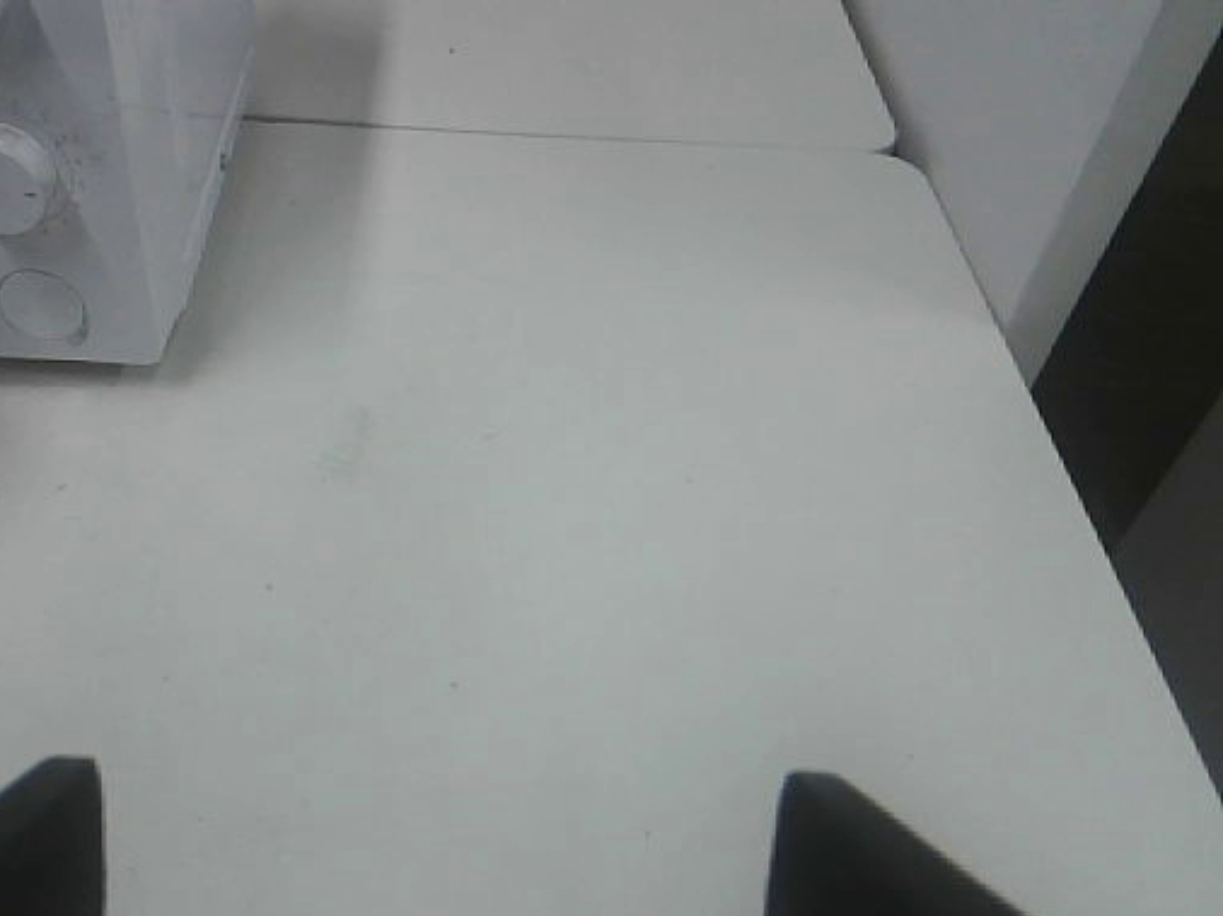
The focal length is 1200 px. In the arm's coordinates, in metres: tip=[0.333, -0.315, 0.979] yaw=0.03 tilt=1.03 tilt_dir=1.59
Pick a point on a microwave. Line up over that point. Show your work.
Microwave: at (85, 148)
Where the gripper would land: below the image
Gap right in the image ≈ -0.126 m
Gap up in the image ≈ 0.343 m
Image right, in the arm's axes = (cos(yaw), sin(yaw)) = (cos(0.03), sin(0.03)) = (1.000, 0.030)
Image up, in the arm's axes = (-sin(yaw), cos(yaw)) = (-0.030, 1.000)
Move = gap right * image right + gap up * image up = -0.126 * (1.000, 0.030) + 0.343 * (-0.030, 1.000) = (-0.136, 0.339) m
New position = tip + move = (0.333, -0.315) + (-0.136, 0.339) = (0.197, 0.024) m
Distance to move = sqrt((-0.136)^2 + 0.339^2) = 0.365 m
Lined up to begin with (within 0.02 m)? 0.365 >= 0.02, so no
